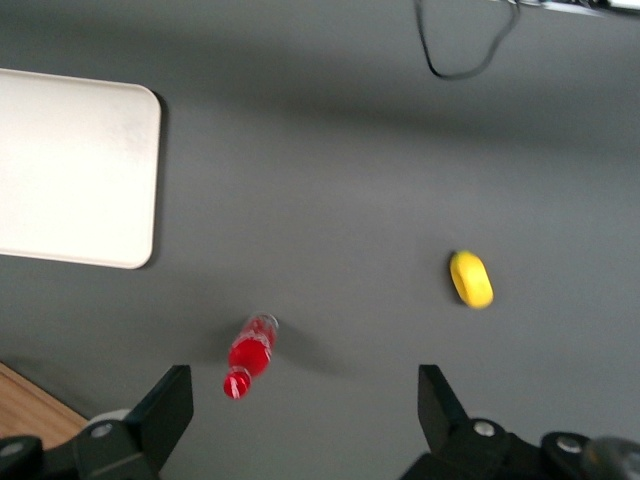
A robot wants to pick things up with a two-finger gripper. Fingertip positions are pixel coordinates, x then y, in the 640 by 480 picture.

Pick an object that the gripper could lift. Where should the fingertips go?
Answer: [[441, 288], [495, 270]]

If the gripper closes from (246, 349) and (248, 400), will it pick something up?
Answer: Yes

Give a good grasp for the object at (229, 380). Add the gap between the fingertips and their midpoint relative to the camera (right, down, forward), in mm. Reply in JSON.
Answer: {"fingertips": [[220, 361], [251, 395]], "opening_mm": 55, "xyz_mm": [-103, 161, 446]}

